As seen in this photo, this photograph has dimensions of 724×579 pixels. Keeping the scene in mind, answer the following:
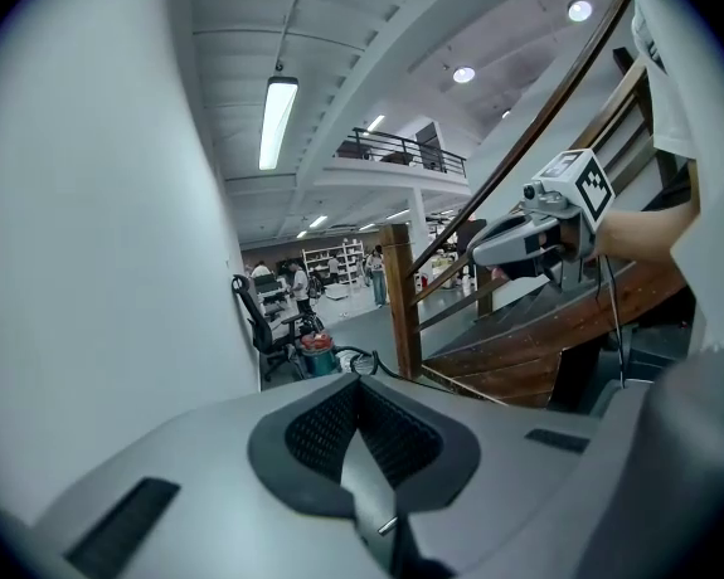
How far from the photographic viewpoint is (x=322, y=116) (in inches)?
59.49

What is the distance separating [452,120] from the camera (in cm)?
352.0

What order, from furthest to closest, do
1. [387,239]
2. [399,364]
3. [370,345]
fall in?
[370,345] → [399,364] → [387,239]

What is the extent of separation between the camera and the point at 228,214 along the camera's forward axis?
2289 mm

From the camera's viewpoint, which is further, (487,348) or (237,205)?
(237,205)

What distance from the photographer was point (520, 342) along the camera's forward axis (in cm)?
83.7

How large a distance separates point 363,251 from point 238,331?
4393 millimetres

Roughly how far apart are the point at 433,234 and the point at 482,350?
13.314 ft

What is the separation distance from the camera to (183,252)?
61.3cm

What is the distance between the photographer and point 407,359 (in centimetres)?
154.3

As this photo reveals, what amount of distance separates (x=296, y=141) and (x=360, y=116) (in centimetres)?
93.4

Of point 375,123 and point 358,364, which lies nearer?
point 358,364

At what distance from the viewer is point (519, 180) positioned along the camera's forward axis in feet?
5.091

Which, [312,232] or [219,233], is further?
[312,232]

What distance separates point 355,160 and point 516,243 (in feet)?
12.068

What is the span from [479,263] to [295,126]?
7.713 ft

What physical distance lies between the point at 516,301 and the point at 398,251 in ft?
5.355

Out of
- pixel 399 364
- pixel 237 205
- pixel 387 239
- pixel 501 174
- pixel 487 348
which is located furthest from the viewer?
pixel 237 205

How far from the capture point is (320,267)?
5430 millimetres

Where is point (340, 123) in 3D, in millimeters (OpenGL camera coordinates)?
(-196, 1573, -1443)

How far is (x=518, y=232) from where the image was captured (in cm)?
16.3

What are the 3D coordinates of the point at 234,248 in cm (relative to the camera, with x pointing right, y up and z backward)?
(-187.2, 59.8, -244.5)

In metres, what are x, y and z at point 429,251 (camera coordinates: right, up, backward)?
(0.424, 0.238, -1.135)
